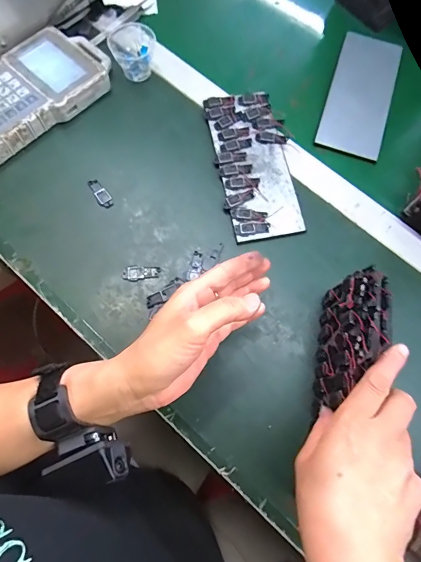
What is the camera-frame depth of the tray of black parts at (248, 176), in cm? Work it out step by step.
Edge pixels: (240, 95), (269, 238)
Actual size across the view ≈ 17.5 cm
Size in pixels = √((269 - 240)² + (238 - 95)²) = 146 px
Focal length ≈ 370 px
Distance = focal length · actual size / size in pixels = 370 · 17.5 / 146 = 44.3 cm
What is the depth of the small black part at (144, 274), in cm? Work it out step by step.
Edge pixels: (122, 273), (160, 273)
Actual size across the view ≈ 4.1 cm
Size in pixels = 160 - 122 = 38 px
Distance = focal length · actual size / size in pixels = 370 · 4.1 / 38 = 39.9 cm
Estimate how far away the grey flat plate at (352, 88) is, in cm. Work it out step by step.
Edge pixels: (377, 39), (345, 152)
Actual size across the view ≈ 15.5 cm
Size in pixels = √((377 - 345)² + (152 - 39)²) = 117 px
Distance = focal length · actual size / size in pixels = 370 · 15.5 / 117 = 49.0 cm
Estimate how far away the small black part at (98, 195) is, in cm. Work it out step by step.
Edge pixels: (91, 180), (109, 208)
Actual size across the view ≈ 3.9 cm
Size in pixels = √((109 - 91)² + (208 - 180)²) = 33 px
Distance = focal length · actual size / size in pixels = 370 · 3.9 / 33 = 43.7 cm
